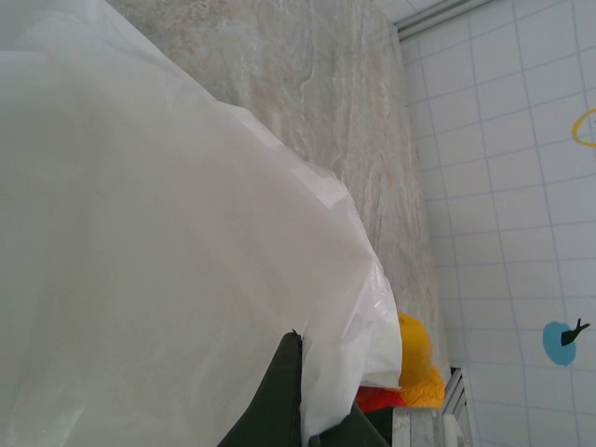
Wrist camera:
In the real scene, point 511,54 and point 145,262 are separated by 74 cm, point to point.
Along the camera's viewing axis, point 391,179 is 59 cm out.
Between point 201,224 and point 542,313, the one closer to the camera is point 201,224.
